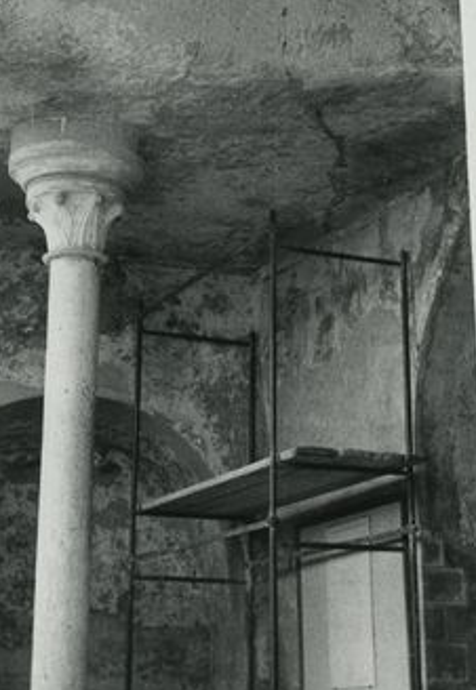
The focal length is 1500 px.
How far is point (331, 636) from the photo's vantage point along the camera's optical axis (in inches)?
402

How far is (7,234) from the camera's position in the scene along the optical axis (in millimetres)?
10626

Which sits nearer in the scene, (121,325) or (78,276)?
(78,276)

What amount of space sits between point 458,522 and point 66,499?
263 cm

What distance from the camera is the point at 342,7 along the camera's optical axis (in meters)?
7.79

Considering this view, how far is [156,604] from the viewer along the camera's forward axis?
12260mm

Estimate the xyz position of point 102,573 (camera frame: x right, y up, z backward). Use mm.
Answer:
(-1090, -1831, -12255)

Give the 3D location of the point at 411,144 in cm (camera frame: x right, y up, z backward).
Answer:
(105, 121, -898)

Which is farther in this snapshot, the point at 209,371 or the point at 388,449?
the point at 209,371

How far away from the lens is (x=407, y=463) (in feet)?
29.4

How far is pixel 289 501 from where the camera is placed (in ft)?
33.9

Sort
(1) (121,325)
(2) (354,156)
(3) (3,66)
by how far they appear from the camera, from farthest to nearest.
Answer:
(1) (121,325)
(2) (354,156)
(3) (3,66)

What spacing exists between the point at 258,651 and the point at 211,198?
11.2 feet

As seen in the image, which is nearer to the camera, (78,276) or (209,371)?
(78,276)

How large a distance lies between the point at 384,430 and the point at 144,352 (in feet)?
7.31

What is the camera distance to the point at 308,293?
1079cm

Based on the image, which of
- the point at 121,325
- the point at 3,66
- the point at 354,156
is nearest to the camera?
the point at 3,66

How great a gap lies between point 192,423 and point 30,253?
5.75 ft

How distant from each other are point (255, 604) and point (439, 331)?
2.90 m

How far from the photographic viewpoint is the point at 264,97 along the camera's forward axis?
26.7 feet

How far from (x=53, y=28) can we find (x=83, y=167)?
1240 mm

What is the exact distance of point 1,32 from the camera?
23.9 ft

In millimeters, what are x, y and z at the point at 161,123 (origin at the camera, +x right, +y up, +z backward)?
(-433, 1250, -8388)
